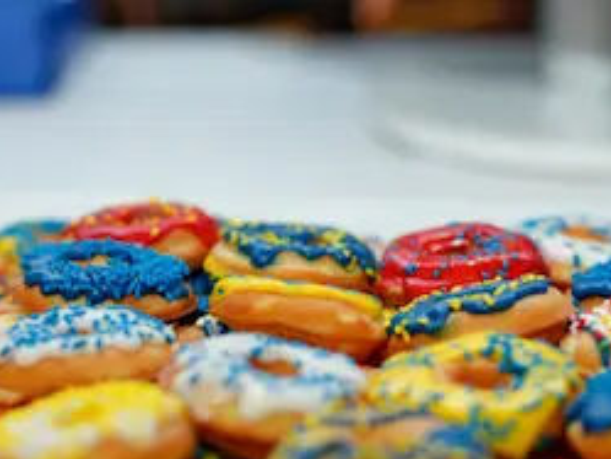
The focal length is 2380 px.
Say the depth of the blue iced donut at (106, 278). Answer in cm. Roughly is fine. 68 cm
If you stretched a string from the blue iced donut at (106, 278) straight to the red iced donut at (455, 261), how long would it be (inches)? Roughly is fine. 4 in
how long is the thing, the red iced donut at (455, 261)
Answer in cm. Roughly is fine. 5 cm
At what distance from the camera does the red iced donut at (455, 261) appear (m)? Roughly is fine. 0.70 m
